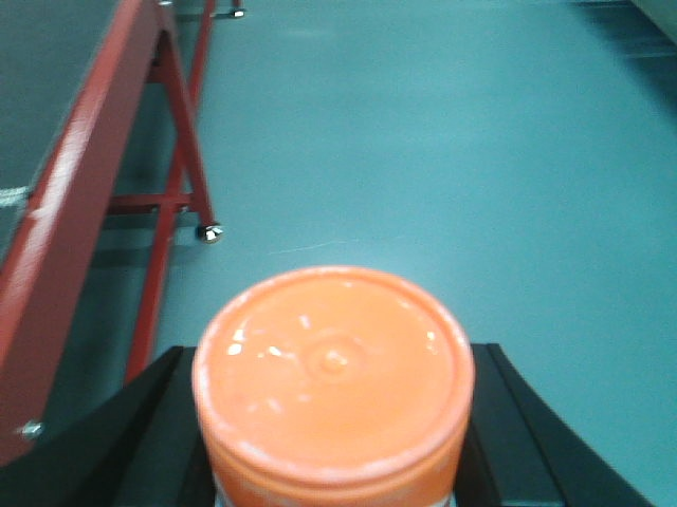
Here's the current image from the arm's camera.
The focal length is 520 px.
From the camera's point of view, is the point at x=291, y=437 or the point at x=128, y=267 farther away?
The point at x=128, y=267
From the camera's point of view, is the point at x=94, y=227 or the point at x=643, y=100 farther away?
The point at x=643, y=100
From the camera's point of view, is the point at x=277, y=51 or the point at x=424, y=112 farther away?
The point at x=277, y=51
